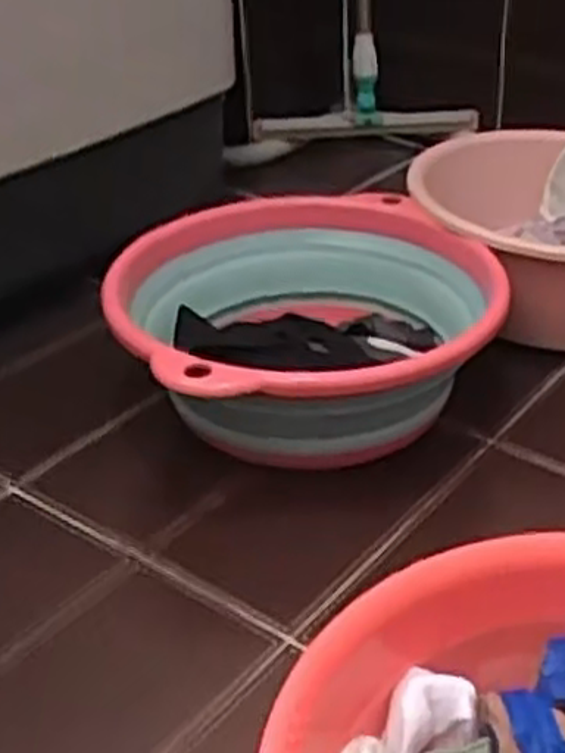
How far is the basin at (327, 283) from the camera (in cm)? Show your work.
Endpoints: (100, 304), (510, 304)
True span ≈ 38.3 cm
Apparent span = 510 - 100 = 410 px
Focal length ≈ 1030 px
Depth = focal length * true span / apparent span = 1030 * 38.3 / 410 = 96.2 cm
